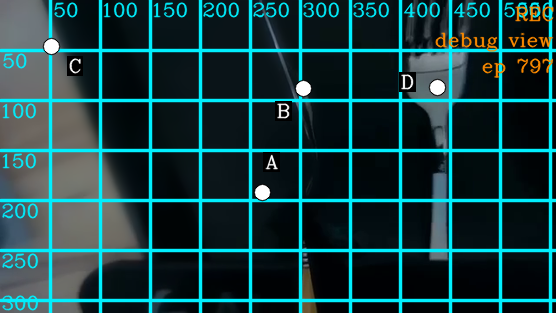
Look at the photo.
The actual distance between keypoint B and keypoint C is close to 0.13 m.
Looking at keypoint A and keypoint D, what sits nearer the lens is keypoint D.
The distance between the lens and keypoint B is 0.12 m.
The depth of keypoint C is 0.14 m.
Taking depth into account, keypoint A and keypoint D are 0.09 m apart.
